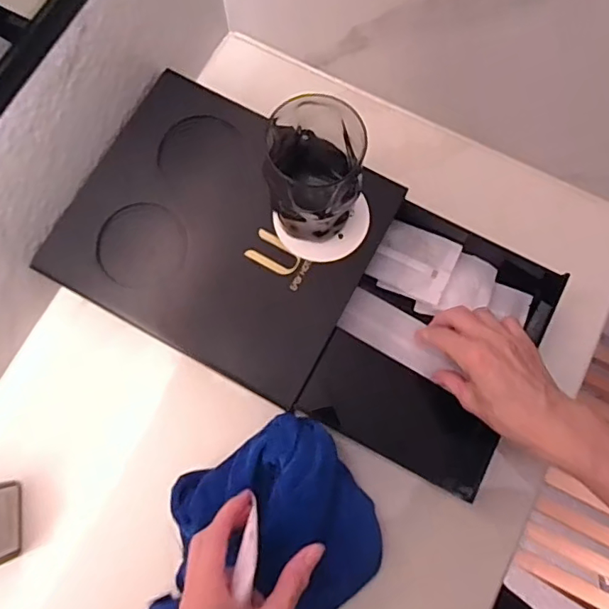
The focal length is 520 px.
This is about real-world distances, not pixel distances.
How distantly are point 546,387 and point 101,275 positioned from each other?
377 millimetres

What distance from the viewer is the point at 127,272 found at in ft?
1.501

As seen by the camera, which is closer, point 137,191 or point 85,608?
point 137,191

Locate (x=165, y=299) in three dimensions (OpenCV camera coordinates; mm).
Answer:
(-120, -5, 451)

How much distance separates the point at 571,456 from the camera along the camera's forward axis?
36.9 cm

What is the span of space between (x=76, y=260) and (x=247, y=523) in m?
0.266

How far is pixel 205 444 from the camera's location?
2.572 feet

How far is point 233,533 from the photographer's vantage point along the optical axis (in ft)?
1.256

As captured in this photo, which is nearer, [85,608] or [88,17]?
[88,17]

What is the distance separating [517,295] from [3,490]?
0.503 m

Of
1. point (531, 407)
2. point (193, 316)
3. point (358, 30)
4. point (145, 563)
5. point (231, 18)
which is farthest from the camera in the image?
point (145, 563)

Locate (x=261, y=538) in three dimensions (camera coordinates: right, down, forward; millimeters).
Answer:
(-32, 172, 385)

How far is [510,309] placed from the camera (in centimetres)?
50.1

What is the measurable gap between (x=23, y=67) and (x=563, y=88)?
17.37 inches

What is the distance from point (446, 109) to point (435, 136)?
0.120 ft

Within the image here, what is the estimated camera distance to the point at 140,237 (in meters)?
0.462

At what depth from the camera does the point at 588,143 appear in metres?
0.515

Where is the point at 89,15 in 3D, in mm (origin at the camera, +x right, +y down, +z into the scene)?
(-160, -215, 389)

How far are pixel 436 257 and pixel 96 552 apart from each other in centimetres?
54.6

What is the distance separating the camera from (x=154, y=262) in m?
0.457

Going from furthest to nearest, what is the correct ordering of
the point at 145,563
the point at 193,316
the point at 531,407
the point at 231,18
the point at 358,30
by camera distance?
the point at 145,563
the point at 231,18
the point at 358,30
the point at 193,316
the point at 531,407

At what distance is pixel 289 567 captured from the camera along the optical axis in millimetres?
372
